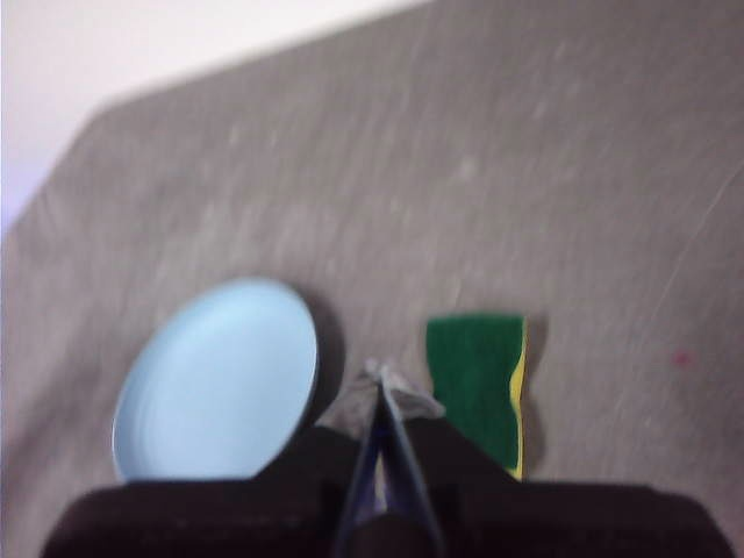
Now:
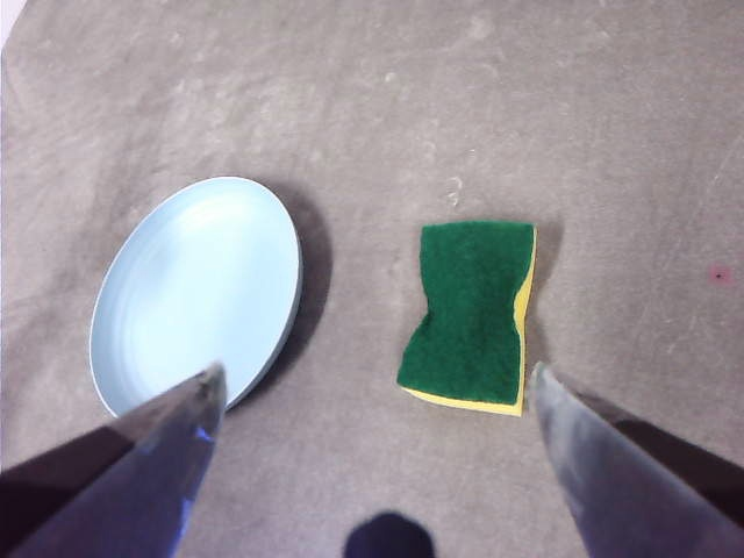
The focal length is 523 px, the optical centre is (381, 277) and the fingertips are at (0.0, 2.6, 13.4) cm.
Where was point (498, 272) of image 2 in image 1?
[494, 359]
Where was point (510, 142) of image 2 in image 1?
[499, 254]
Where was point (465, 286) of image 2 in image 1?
[467, 370]
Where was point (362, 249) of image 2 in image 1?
[372, 342]
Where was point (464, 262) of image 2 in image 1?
[465, 350]
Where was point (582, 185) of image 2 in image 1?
[562, 287]
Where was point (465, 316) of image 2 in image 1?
[468, 395]
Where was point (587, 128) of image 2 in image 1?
[562, 244]
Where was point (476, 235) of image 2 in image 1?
[474, 328]
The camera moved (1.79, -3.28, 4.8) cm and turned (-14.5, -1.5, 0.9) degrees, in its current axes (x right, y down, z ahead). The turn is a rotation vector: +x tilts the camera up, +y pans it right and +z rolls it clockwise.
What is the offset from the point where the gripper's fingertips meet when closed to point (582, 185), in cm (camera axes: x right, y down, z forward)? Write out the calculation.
Same point in image 1: (562, 287)
Lens distortion: small
With the camera's turn undone = (562, 287) rotated by (14.5, 1.5, -0.9) degrees = (582, 149)
Disparity in y = 149 - 185 = -36 px
Pixels from centre = 149 - 277 = -128 px
Depth = (focal length * move down - pixels from centre * move ahead) / disparity = (523 * (-3.28) - (-128) * 4.8) / (-36) = (-1715.44 - (-614.4)) / (-36) = -1101.04 / (-36) = 30.6 cm
Right of the camera = (x - centre x) * depth / focal length = (582 - 381) * 30.6 / 523 = 11.8 cm
Down from the camera = (y - centre y) * depth / focal length = (185 - 277) * 30.6 / 523 = -5.4 cm
Offset = (right, down, depth) - fingertips = (11.8, -5.4, 30.6) - (0.0, 2.6, 13.4) = (11.8, -8.0, 17.2) cm
Between the fingers? no
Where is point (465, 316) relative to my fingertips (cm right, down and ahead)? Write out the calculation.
Same point in image 1: (468, 395)
Lens distortion: small
With the camera's turn undone = (468, 395) rotated by (14.5, 1.5, -0.9) degrees = (481, 259)
Disparity in y = 259 - 316 = -57 px
Pixels from centre = 259 - 277 = -18 px
Depth = (focal length * move down - pixels from centre * move ahead) / disparity = (523 * (-3.28) - (-18) * 4.8) / (-57) = (-1715.44 - (-86.4)) / (-57) = -1629.04 / (-57) = 28.6 cm
Right of the camera = (x - centre x) * depth / focal length = (465 - 381) * 28.6 / 523 = 4.6 cm
Down from the camera = (y - centre y) * depth / focal length = (316 - 277) * 28.6 / 523 = 2.1 cm
Offset = (right, down, depth) - fingertips = (4.6, 2.1, 28.6) - (0.0, 2.6, 13.4) = (4.6, -0.5, 15.2) cm
Between the fingers? no
